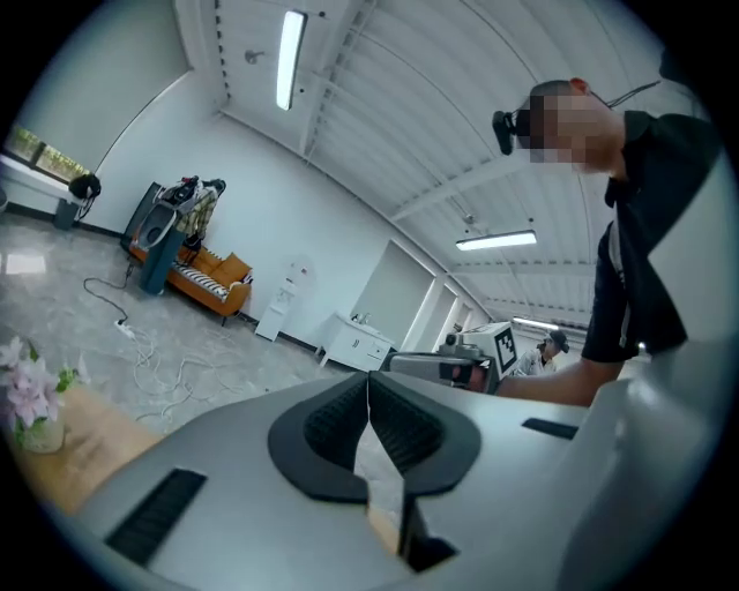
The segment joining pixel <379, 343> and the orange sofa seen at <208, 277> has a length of 105 in.
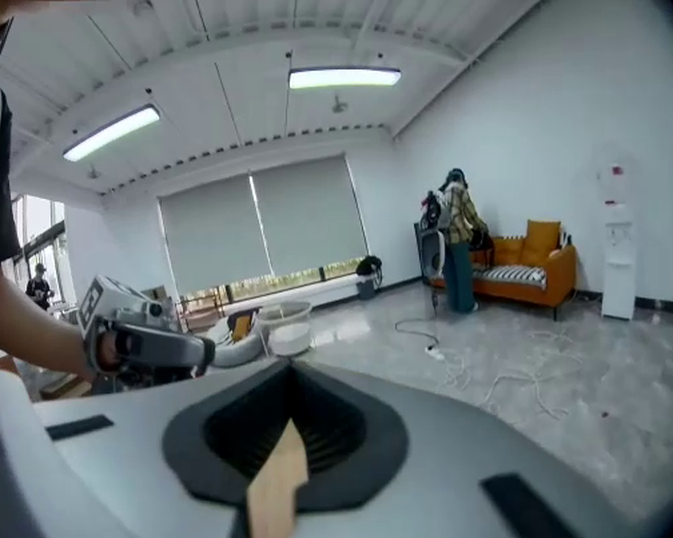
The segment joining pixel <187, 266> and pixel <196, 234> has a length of 23 in.
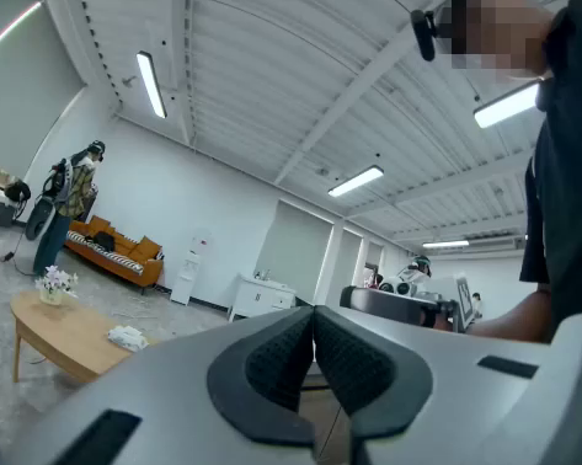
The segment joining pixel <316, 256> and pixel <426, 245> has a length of 111 in.
